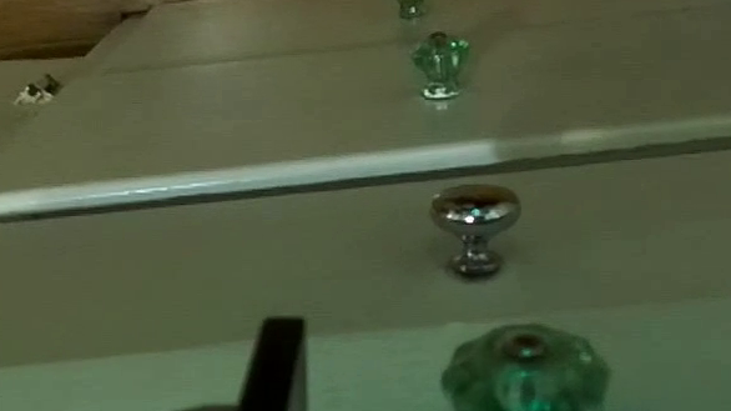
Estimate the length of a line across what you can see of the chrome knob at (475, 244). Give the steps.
True size ≈ 3.1 cm
Edge pixels: (475, 185), (475, 277)
Apparent size = 277 − 185 = 92 px
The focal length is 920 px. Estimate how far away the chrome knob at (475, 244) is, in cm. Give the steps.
Depth = focal length × true size / apparent size = 920 × 3.1 / 92 = 31.0 cm
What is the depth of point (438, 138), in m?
0.423
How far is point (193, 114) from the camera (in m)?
0.502
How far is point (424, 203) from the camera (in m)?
0.379
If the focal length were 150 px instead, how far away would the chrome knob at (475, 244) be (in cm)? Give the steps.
Depth = focal length × true size / apparent size = 150 × 3.1 / 92 = 5.1 cm
